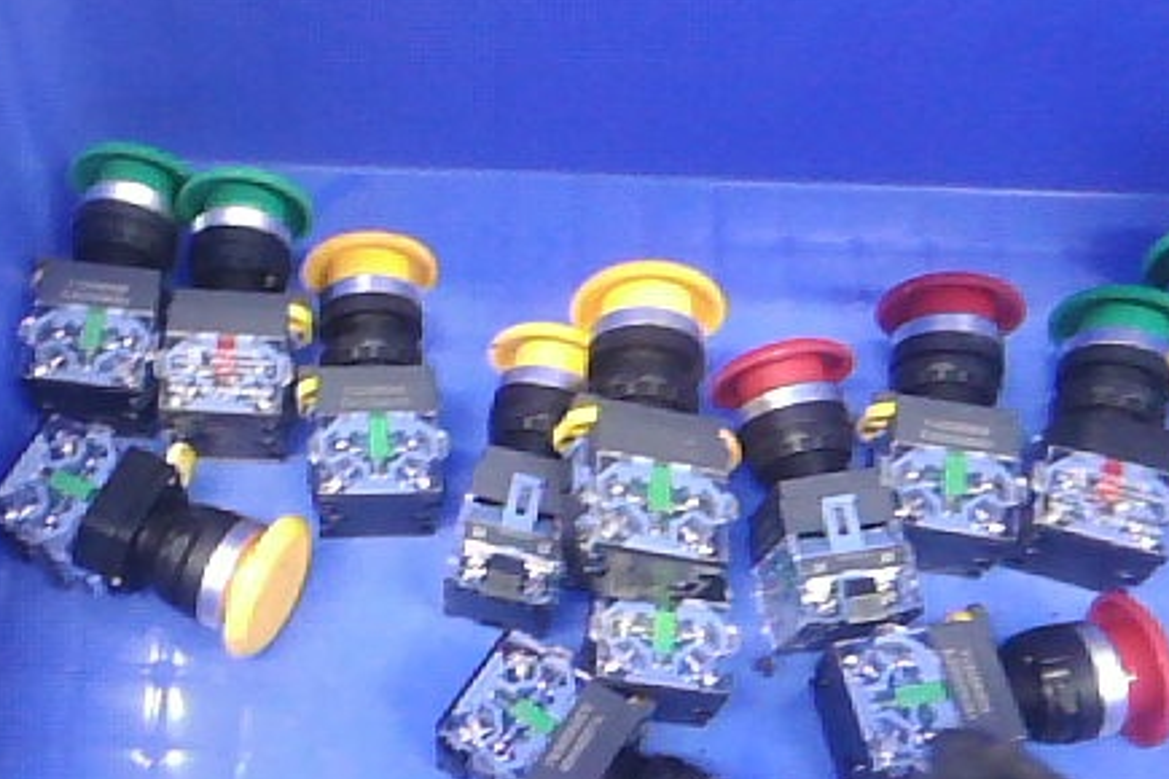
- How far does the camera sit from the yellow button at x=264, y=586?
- 32.7 cm
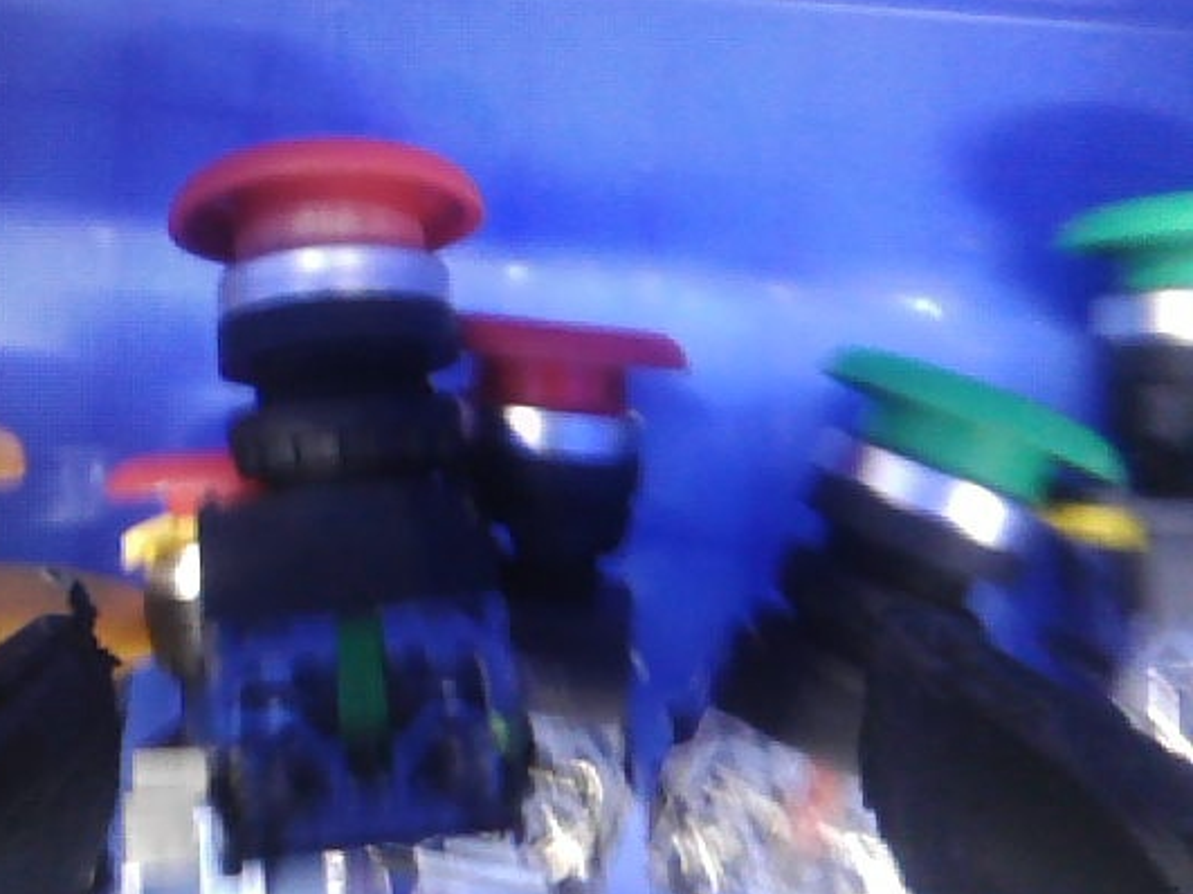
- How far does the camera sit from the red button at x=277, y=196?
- 12.5 cm
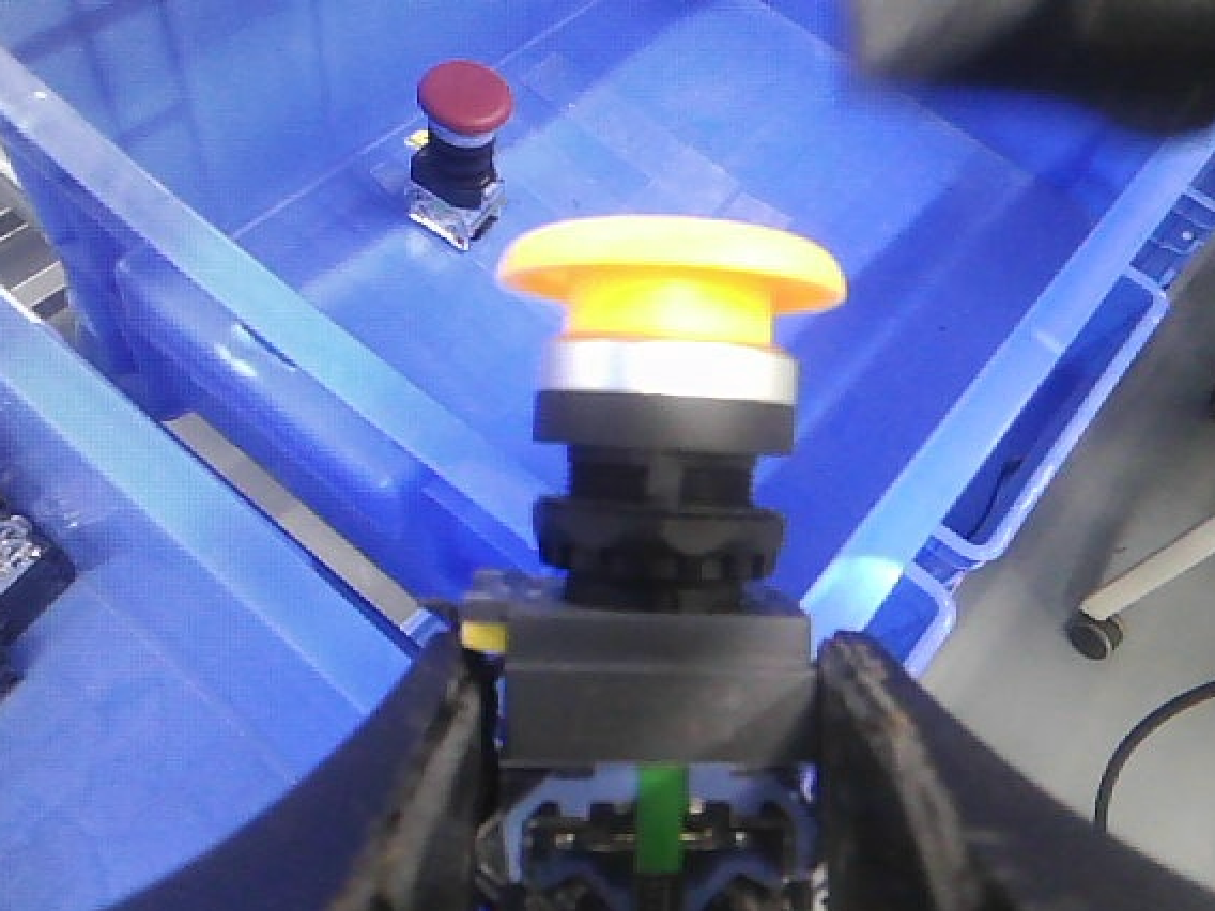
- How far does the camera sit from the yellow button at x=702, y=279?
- 11.1 cm
